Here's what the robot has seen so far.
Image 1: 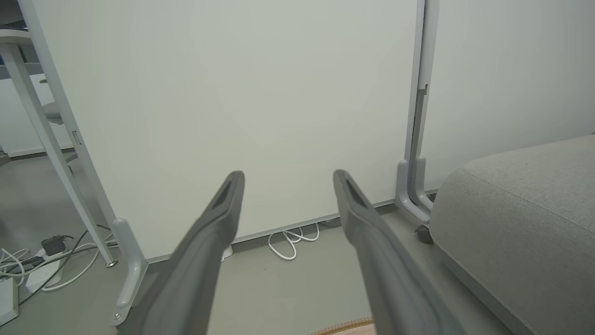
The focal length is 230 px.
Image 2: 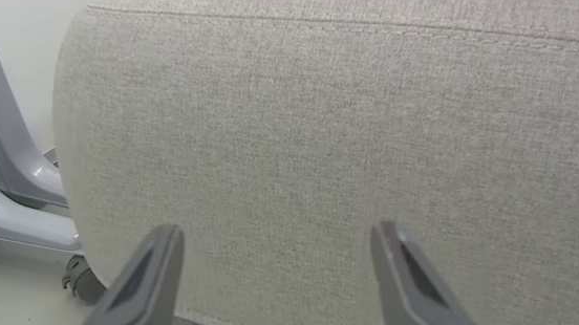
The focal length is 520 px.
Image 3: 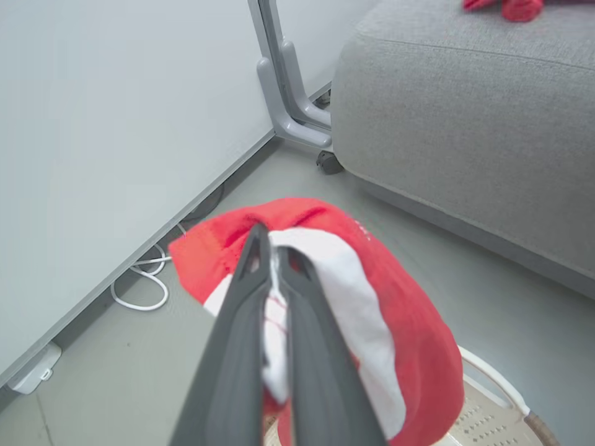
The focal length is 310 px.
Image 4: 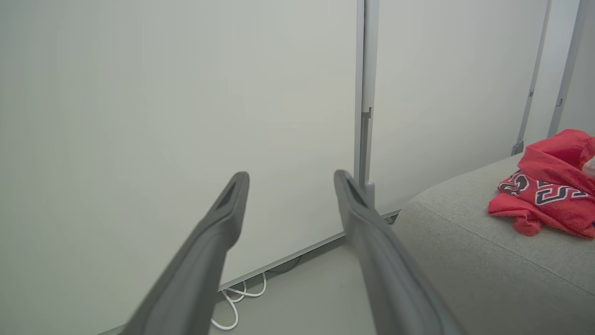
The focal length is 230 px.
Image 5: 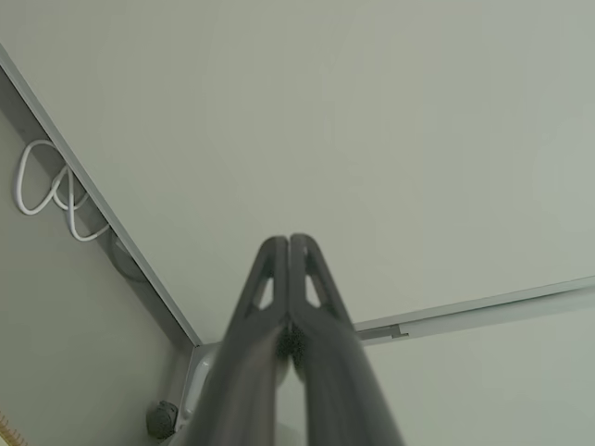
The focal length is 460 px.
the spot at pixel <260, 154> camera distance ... 71.5 centimeters.
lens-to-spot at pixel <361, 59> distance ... 62.4 centimeters.
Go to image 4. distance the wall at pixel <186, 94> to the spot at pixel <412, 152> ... 79.5 centimeters.
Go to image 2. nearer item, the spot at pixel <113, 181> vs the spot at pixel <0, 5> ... The spot at pixel <113, 181>.
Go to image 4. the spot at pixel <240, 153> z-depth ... 56.0 centimeters.
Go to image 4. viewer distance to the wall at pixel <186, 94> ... 47.1 centimeters.
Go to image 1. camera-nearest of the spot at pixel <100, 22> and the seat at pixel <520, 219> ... The seat at pixel <520, 219>.
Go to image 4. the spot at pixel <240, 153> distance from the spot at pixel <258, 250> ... 30.1 centimeters.
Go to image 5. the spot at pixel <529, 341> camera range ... 91.6 centimeters.
